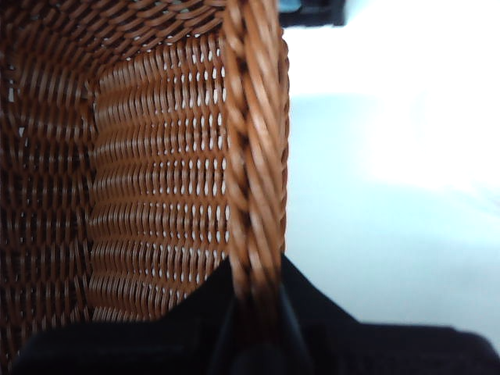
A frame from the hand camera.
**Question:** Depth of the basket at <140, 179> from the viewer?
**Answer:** 22.4 centimetres

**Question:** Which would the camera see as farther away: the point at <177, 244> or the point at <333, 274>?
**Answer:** The point at <333, 274>

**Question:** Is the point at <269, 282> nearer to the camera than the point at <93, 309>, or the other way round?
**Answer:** The point at <269, 282>

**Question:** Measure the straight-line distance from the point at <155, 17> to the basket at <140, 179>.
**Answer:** 9.5 centimetres

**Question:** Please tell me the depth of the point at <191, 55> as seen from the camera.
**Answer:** 20.4 centimetres

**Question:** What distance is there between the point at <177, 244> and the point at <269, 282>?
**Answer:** 11.3 centimetres

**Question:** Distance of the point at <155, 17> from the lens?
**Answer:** 19.4 centimetres

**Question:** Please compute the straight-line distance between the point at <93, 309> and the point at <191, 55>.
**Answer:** 18.5 centimetres

